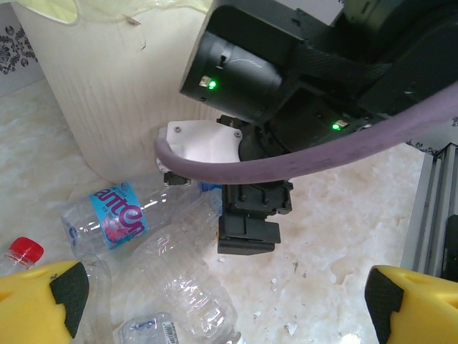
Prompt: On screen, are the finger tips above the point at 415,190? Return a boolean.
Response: false

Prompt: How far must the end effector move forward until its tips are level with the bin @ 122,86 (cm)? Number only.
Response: 20.6

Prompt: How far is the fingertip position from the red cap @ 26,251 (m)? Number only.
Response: 0.301

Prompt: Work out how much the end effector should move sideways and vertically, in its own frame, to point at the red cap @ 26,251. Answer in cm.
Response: left by 21.5, then down by 13.4

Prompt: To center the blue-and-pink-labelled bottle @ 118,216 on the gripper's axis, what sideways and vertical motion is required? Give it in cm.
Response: left by 12.1, then down by 10.9

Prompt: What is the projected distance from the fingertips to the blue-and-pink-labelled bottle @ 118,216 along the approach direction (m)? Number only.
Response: 0.193

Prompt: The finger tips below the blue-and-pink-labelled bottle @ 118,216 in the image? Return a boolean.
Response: true

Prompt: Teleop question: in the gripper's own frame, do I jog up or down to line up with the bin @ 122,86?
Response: up

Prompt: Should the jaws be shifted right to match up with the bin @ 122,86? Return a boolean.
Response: false

